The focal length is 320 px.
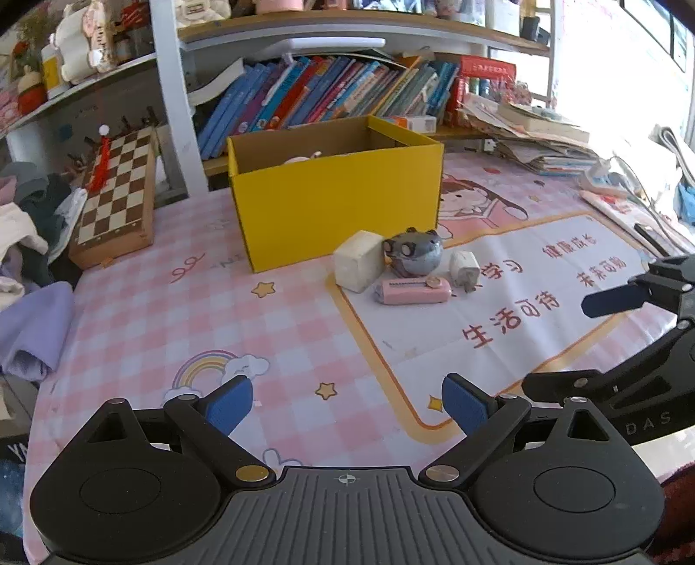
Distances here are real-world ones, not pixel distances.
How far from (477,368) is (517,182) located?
0.473 m

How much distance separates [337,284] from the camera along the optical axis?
1.091 ft

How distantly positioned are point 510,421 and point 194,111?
69.6 cm

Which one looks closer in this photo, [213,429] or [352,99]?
[213,429]

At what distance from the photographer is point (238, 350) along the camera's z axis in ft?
0.902

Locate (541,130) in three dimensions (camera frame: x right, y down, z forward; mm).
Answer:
(412, -364, 536)

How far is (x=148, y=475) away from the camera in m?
0.052

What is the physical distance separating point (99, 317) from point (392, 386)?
350 millimetres

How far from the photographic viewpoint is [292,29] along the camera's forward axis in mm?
496

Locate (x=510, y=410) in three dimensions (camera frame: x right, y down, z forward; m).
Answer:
(0.047, 0.033, 0.083)

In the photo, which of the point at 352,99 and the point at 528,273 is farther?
the point at 352,99

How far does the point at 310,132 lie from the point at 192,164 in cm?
23.4

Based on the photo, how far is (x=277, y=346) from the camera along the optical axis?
277mm

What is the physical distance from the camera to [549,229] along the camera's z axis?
417 millimetres

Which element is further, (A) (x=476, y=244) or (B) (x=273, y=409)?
(A) (x=476, y=244)

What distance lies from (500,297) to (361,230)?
0.562 feet

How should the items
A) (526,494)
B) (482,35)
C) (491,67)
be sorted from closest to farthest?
(526,494), (482,35), (491,67)

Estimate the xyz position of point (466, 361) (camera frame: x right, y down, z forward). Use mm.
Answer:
(98, 51, 255)

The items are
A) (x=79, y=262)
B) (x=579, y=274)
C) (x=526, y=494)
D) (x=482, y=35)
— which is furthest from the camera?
(x=482, y=35)

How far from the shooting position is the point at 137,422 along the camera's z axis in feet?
0.235

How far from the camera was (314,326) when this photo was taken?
293mm

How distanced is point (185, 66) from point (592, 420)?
91.6 cm

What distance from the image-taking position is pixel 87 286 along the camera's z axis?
36.0cm
